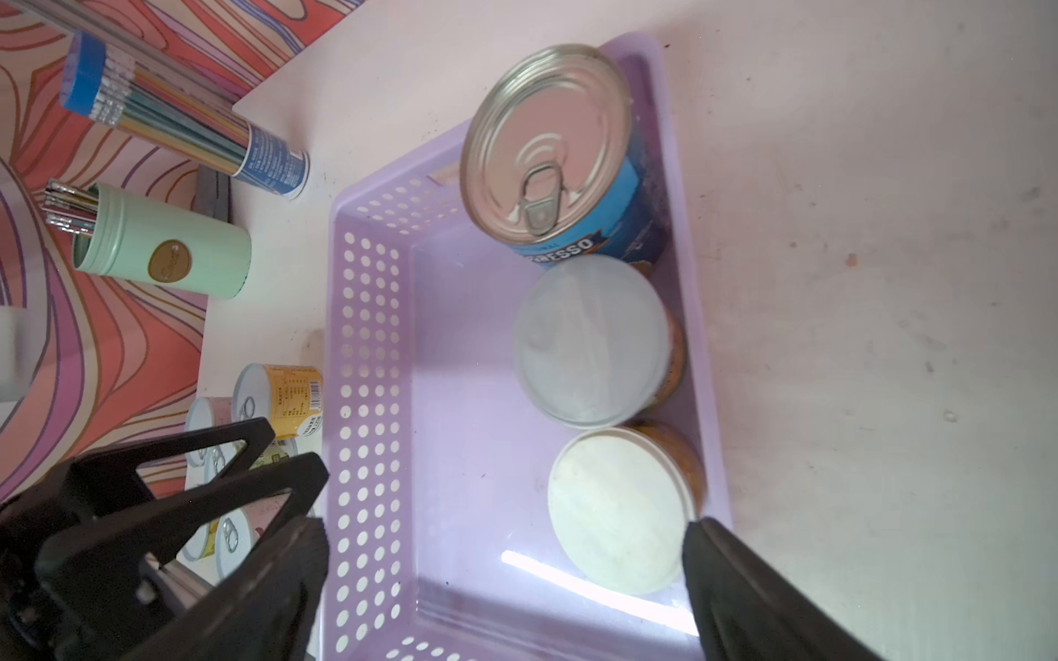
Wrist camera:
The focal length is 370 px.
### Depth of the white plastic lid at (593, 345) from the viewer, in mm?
171 mm.

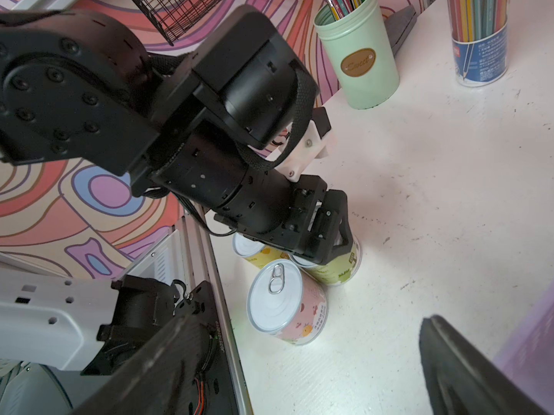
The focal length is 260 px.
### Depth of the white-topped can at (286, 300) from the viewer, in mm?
276 mm.

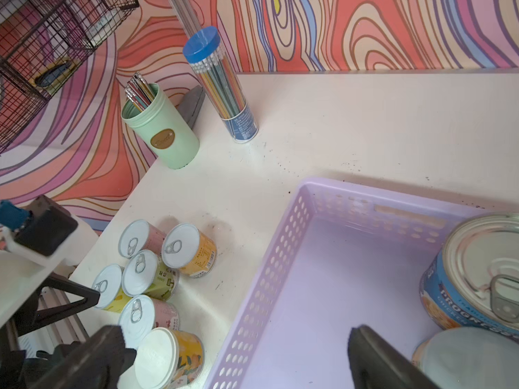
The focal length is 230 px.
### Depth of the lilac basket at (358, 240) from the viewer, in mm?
338 mm.

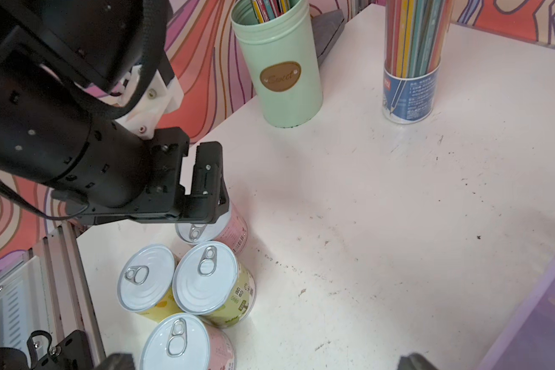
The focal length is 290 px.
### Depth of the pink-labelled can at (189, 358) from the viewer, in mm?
263 mm.

